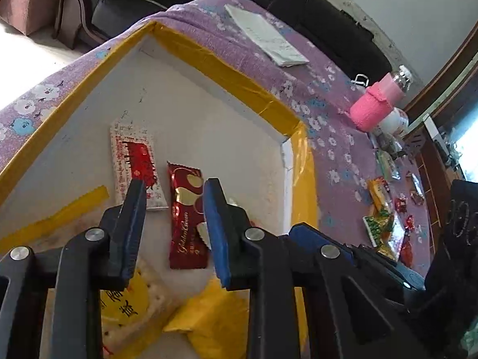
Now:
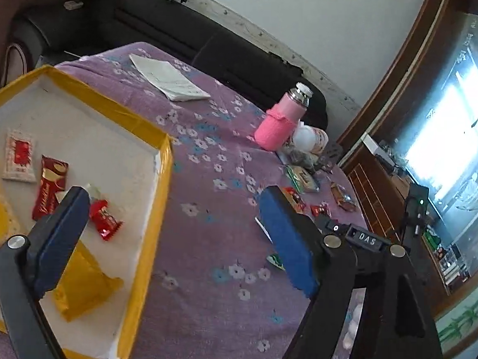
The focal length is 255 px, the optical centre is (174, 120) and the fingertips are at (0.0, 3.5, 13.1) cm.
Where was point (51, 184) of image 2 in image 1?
[189, 211]
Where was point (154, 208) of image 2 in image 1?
[295, 218]
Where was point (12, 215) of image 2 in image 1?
[149, 276]
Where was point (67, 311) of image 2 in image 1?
out of view
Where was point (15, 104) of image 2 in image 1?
[113, 79]
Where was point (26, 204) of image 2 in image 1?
[158, 245]
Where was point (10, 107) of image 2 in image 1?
[106, 86]
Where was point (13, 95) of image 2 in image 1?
[111, 65]
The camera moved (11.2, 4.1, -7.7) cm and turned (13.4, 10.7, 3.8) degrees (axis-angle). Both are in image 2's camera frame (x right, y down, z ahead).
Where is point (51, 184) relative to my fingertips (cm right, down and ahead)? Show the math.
In image 1: (189, 211)
Lens distortion: large, but it mostly cancels out here
Without the rotation = (189, 211) rotated by (-13.4, -10.7, -3.8) degrees = (149, 287)
Shift in y = 287 - 184 = 103 px
Pixels from centre = 287 - 120 = 167 px
Depth = (focal length * move down - pixels from centre * move ahead) / shift = (255 * 4.1 - 167 * (-7.7)) / 103 = (1045.5 - (-1285.9)) / 103 = 2331.4 / 103 = 22.6 cm
Right of the camera ≈ -12.1 cm
Down from the camera ≈ 6.4 cm
From the fingertips = (right, down, depth) - fingertips = (-12.1, 6.4, 22.6) - (0.0, 3.5, 13.1) = (-12.1, 2.9, 9.5) cm
Between the fingers? no
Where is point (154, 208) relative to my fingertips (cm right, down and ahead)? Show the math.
In image 1: (295, 218)
Lens distortion: too large to triangulate
Depth ≈ 28.7 cm
Right of the camera ≈ -2.3 cm
Down from the camera ≈ 10.3 cm
From the fingertips = (right, down, depth) - fingertips = (-2.3, 10.3, 28.7) - (0.0, 3.5, 13.1) = (-2.3, 6.8, 15.6) cm
Between the fingers? no
